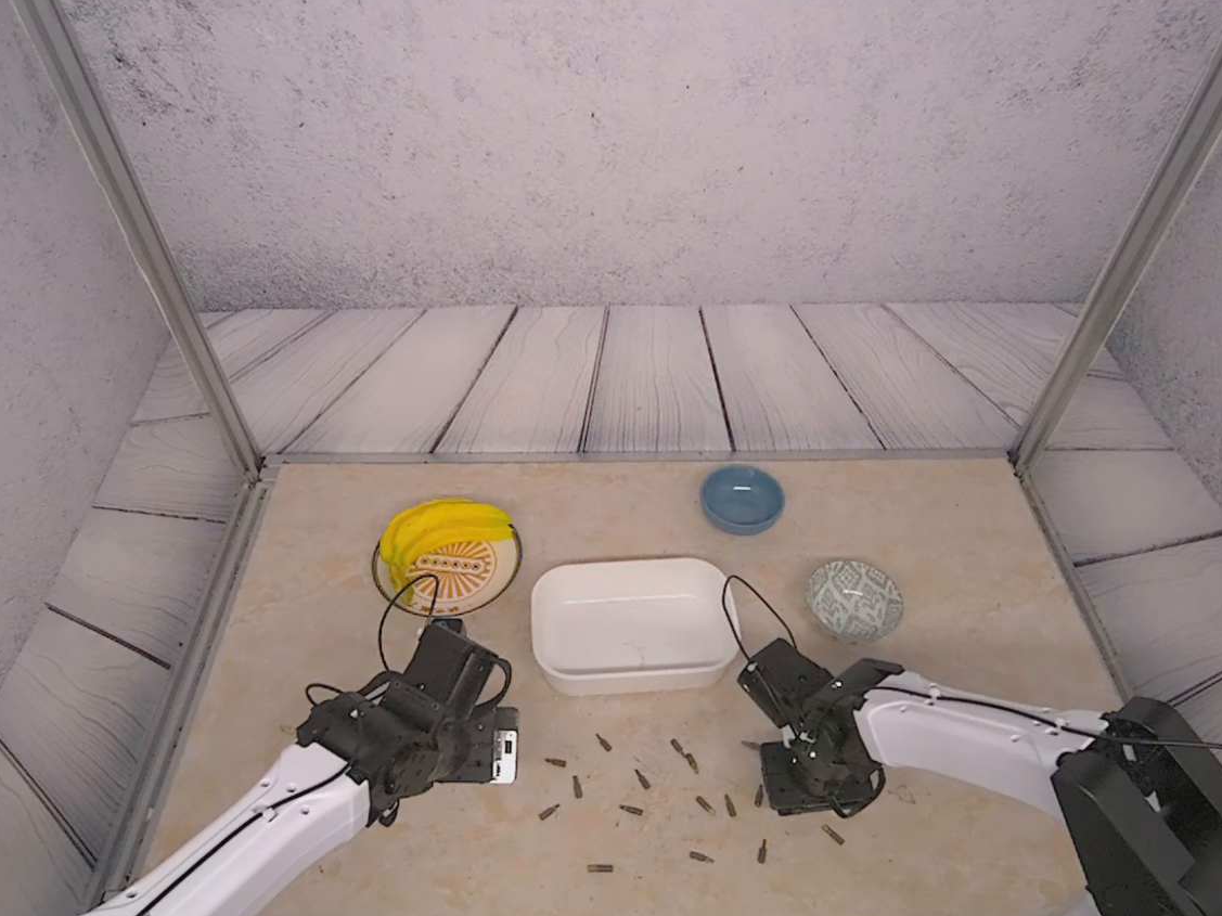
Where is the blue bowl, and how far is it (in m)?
(735, 499), 1.155 m
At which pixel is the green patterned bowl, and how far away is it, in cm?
(852, 602), 105.0 cm
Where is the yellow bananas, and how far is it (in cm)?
(412, 530), 107.4 cm
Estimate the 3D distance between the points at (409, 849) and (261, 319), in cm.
69.7
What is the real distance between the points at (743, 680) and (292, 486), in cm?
76.7
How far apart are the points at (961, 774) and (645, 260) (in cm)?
70.8
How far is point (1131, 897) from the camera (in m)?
0.46
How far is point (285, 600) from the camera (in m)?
1.07
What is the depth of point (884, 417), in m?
1.22
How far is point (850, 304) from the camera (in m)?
1.08
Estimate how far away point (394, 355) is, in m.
1.14
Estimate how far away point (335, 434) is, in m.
1.24
